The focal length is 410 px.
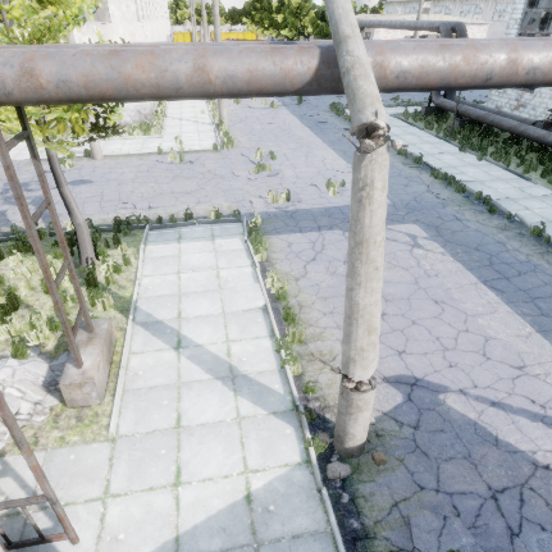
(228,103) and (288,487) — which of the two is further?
(228,103)

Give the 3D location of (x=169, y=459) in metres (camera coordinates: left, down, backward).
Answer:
(1.64, 2.83, -6.24)

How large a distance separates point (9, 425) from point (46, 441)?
9.95ft

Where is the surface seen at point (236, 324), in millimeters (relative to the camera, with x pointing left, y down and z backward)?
(881, 1084, -9027)

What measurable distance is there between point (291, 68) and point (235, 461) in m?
5.54

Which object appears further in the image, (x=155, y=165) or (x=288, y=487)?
(x=155, y=165)

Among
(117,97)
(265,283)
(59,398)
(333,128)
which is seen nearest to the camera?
(117,97)

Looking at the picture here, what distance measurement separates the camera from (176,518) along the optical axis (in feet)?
18.0

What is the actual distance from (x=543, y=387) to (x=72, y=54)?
29.3 feet

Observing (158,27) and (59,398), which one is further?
(158,27)

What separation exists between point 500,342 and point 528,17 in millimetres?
26245

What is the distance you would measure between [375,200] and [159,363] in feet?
17.9

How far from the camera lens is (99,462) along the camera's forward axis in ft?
20.3

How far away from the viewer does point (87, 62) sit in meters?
4.63

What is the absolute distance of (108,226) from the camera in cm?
1337

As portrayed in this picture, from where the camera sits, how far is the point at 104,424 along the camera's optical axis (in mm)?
6782

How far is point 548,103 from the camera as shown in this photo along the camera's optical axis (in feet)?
77.0

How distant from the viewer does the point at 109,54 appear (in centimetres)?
469

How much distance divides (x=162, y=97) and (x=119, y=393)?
4.96 meters

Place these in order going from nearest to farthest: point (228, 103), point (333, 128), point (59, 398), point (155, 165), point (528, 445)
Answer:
point (528, 445), point (59, 398), point (155, 165), point (333, 128), point (228, 103)

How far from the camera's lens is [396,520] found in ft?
17.9

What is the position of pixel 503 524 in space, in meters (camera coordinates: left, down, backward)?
(-3.00, 3.28, -5.33)

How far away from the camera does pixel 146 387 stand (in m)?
7.48
